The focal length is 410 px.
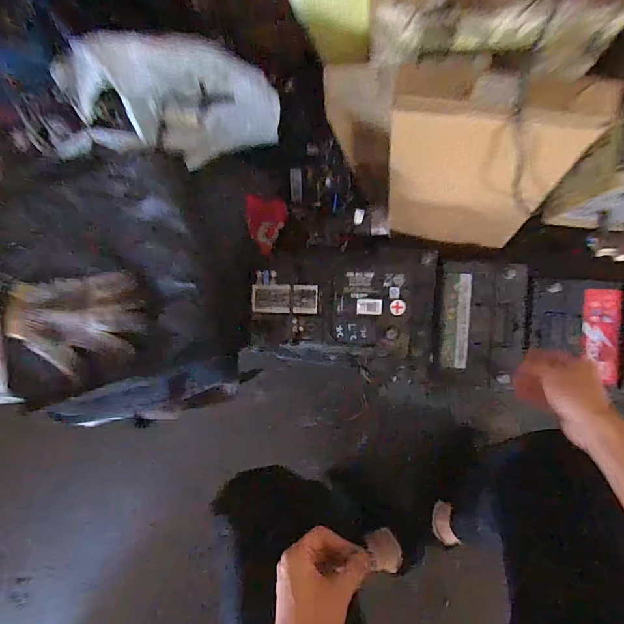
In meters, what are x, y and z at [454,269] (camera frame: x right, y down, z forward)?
(0.288, -0.086, 0.837)

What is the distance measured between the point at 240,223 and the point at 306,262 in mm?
180

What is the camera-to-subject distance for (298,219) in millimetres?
830

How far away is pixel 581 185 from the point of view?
0.66 m

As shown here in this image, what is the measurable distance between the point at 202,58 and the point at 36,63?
0.26 metres

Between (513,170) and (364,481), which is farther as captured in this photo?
(364,481)

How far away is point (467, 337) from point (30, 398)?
0.77 meters

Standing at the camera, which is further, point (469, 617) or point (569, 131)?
point (469, 617)

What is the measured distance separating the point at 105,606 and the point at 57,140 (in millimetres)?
1503

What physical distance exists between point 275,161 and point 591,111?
0.49 metres

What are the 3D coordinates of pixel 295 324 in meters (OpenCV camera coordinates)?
(-0.028, 0.021, 0.688)

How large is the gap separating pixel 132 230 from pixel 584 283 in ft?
2.68

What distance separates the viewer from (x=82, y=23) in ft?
2.08

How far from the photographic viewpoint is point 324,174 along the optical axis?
0.81 meters

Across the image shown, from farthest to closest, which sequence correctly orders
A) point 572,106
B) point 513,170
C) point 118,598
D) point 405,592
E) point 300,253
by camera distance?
point 118,598 → point 405,592 → point 300,253 → point 513,170 → point 572,106

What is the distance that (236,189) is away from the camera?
0.72 metres

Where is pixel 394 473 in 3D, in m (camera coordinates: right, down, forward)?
(0.204, 0.398, 1.023)

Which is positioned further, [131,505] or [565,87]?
[131,505]

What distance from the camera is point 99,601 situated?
140.0cm

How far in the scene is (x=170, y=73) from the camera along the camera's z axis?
553 mm

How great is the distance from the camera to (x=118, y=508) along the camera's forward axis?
1.50m

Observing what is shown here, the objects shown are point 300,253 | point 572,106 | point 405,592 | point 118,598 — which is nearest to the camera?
point 572,106

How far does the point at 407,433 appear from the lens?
3.325ft
